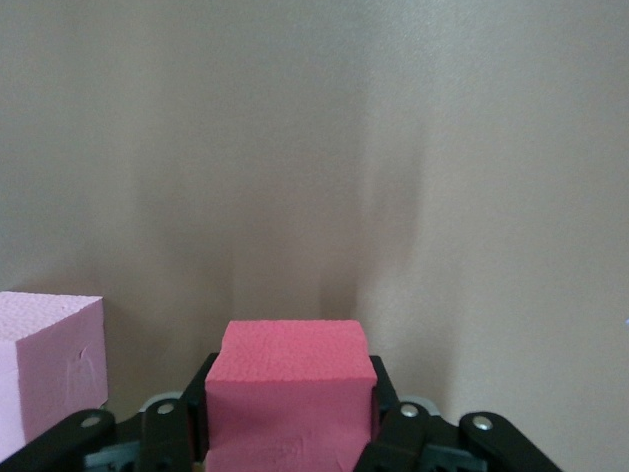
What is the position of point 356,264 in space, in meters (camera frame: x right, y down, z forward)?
(0.022, 0.015, 0.202)

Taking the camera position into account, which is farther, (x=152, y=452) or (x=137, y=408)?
(x=137, y=408)

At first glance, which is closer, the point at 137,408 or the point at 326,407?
the point at 326,407

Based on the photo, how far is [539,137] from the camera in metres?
0.187

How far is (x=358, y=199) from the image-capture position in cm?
19.7

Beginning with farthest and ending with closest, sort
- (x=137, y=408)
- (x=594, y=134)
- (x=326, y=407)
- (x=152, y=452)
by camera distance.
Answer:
(x=137, y=408), (x=594, y=134), (x=326, y=407), (x=152, y=452)

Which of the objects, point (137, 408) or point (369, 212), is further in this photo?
point (137, 408)

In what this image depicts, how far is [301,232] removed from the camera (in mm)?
202

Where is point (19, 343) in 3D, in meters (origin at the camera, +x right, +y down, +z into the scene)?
(-0.121, 0.044, 0.159)

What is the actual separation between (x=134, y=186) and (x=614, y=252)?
0.249 meters

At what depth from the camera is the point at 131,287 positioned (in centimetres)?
21.2

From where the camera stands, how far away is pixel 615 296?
0.195m

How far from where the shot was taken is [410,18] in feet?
0.604

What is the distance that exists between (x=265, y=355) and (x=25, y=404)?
0.110 m

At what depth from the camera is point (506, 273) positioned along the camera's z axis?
197 millimetres

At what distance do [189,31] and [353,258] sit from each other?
0.457ft

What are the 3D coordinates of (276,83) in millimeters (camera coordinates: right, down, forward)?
(-19, -75, 192)

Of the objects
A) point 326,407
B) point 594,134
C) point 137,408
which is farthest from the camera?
point 137,408

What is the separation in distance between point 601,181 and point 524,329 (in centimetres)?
8.3

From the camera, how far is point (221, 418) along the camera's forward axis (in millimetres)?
125

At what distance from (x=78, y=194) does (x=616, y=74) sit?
0.903ft

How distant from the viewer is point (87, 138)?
202 millimetres

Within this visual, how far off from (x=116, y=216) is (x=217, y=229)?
5.5 cm
